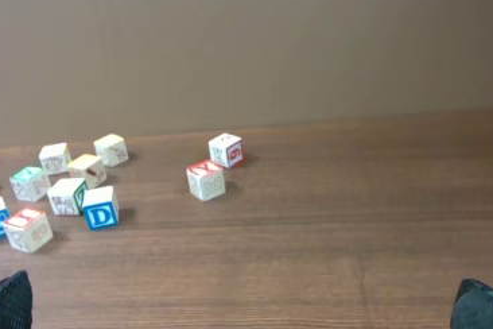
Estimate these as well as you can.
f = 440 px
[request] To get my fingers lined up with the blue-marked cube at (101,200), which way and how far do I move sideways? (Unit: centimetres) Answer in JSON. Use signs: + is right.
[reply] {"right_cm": -14.3}
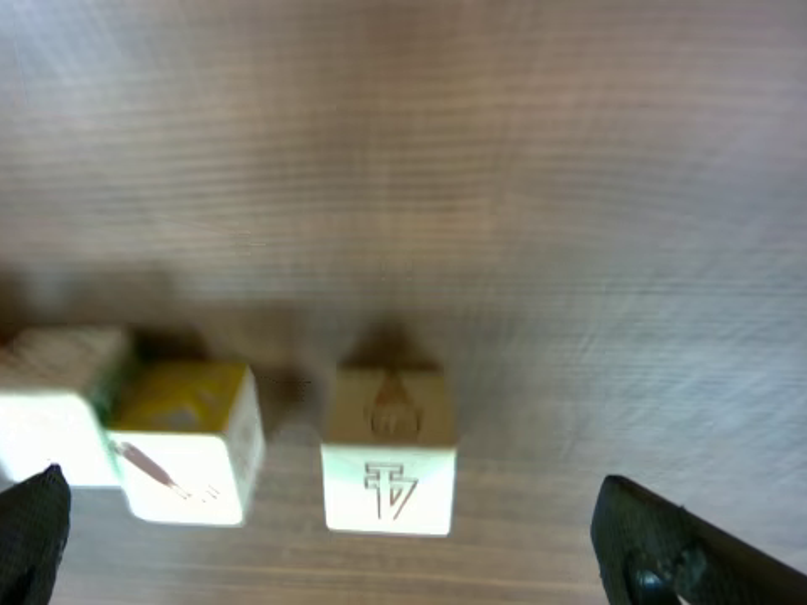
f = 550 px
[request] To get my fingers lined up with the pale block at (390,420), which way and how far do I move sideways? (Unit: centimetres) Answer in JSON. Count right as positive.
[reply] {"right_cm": 1.5}
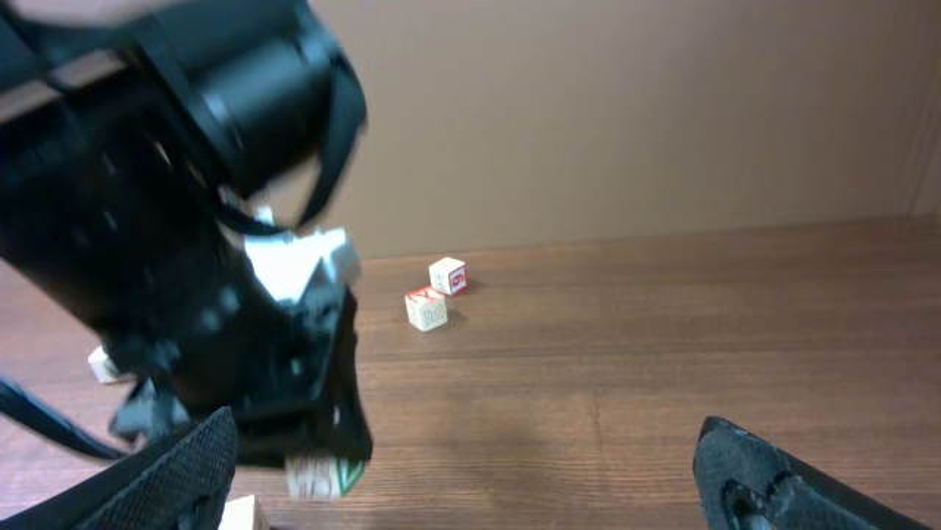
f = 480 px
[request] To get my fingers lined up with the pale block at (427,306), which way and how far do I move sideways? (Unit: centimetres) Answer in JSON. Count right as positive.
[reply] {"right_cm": -4.0}
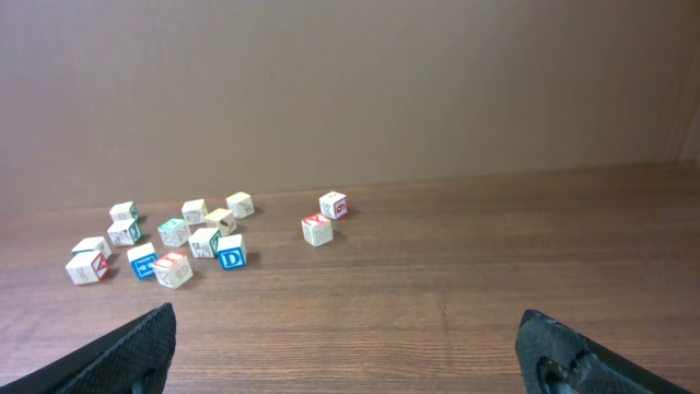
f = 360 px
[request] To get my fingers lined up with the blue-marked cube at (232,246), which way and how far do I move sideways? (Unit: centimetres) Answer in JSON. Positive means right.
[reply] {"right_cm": -14.3}
